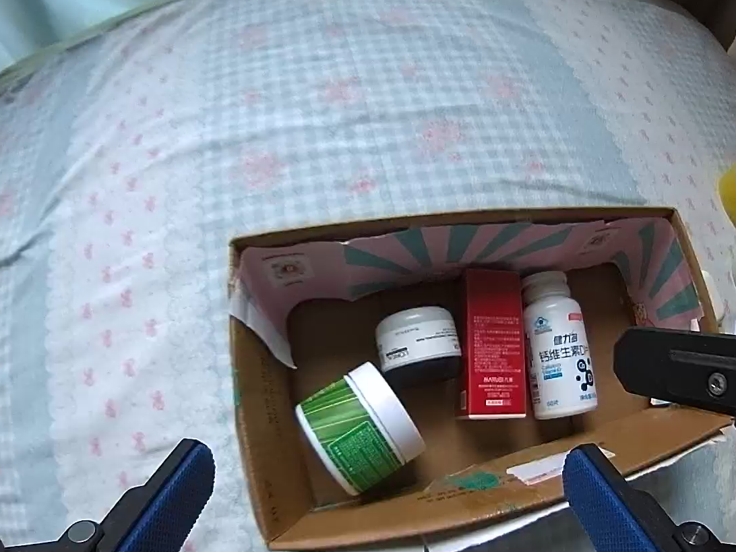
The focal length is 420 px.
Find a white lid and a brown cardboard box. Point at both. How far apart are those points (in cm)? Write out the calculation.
White lid: at (388, 412), depth ≈ 22.9 cm
Brown cardboard box: at (459, 484), depth ≈ 24.2 cm
Difference in the image plane ≈ 6.7 cm
Depth difference = 24.2 − 22.9 = 1.3 cm
Distance = √(difference in the image plane² + depth difference²) = √(6.7² + 1.3²) = 6.8 cm
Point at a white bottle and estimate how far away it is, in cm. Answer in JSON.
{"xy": [560, 362], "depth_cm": 26.7}
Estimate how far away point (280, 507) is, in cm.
20.5
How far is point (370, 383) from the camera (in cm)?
23.7
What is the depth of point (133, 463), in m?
0.27
